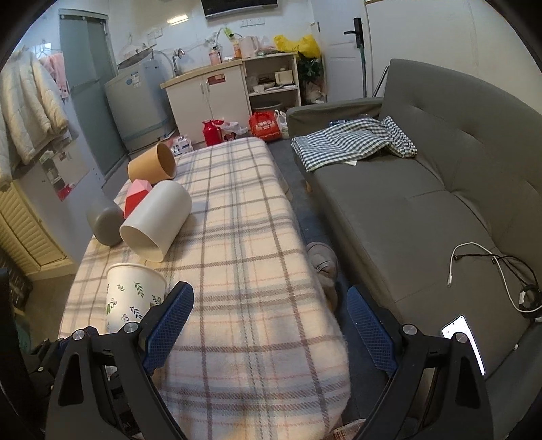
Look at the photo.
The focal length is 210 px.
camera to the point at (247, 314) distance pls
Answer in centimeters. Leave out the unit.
18.8
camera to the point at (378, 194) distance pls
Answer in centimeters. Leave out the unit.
59.6
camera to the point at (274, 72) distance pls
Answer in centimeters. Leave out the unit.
164.3
